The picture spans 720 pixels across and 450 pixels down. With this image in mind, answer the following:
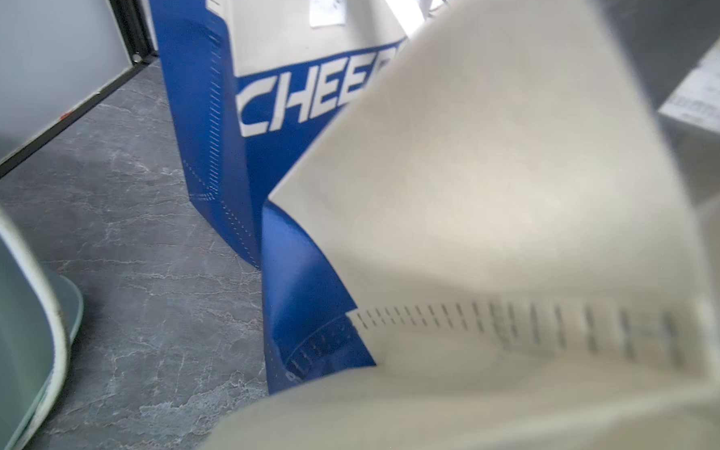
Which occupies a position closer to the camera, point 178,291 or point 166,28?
point 166,28

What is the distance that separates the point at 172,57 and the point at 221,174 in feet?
0.25

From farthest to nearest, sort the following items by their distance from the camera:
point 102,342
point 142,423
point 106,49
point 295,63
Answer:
point 106,49
point 102,342
point 142,423
point 295,63

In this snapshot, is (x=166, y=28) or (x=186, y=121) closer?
(x=166, y=28)

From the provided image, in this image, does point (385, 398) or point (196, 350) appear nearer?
point (385, 398)

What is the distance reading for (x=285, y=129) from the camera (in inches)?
6.30

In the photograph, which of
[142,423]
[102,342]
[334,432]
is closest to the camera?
[334,432]

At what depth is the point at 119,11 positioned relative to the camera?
0.41 metres

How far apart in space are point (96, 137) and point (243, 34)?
0.33 metres

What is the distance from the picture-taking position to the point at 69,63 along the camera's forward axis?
1.197ft

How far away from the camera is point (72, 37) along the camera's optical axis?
0.36 metres

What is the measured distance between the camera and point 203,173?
23.5cm

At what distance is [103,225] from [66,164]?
3.59 inches

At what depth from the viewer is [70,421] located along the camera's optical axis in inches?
6.99

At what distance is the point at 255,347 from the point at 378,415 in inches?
7.80

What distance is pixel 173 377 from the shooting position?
0.676 feet

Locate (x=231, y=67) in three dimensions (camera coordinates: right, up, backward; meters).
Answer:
(-0.057, 0.065, -0.122)

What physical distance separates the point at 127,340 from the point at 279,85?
0.730ft

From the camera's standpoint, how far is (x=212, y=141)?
19.9 centimetres

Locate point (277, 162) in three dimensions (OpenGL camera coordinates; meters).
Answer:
(-0.052, 0.037, -0.173)

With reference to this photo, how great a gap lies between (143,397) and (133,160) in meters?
0.24

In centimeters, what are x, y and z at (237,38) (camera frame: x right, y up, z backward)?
(-5.1, 7.2, -11.4)

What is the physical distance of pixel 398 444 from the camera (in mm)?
61
